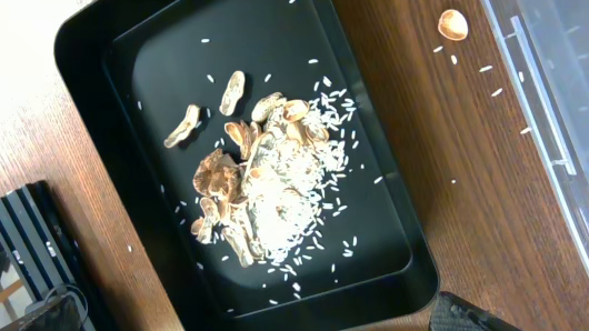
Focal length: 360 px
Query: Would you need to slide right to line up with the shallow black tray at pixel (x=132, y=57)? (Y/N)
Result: N
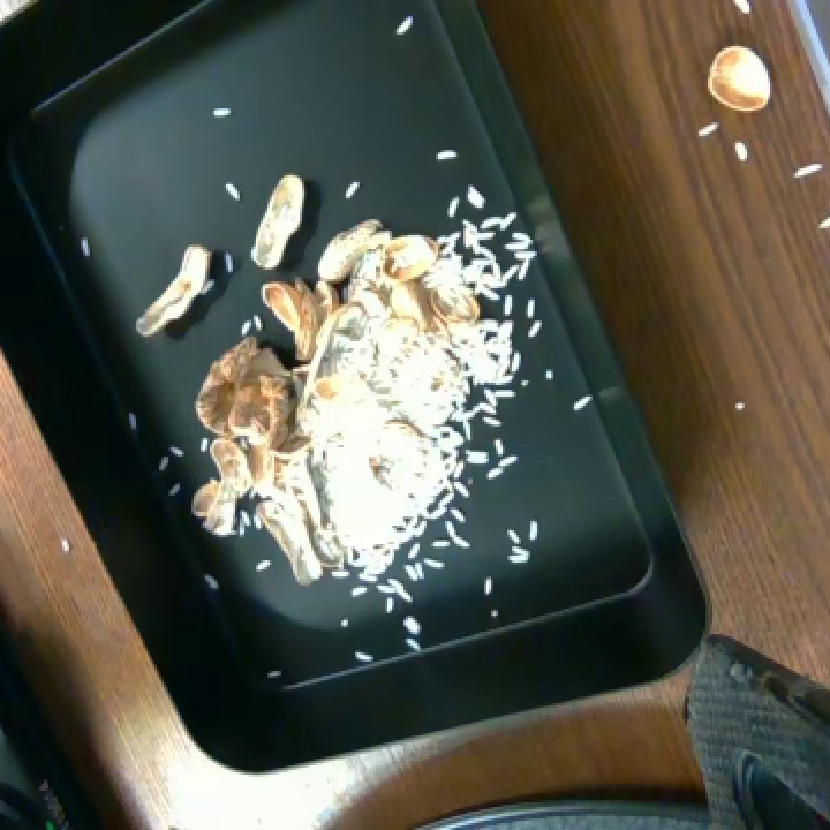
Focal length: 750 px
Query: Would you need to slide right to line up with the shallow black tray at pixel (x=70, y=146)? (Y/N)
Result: N
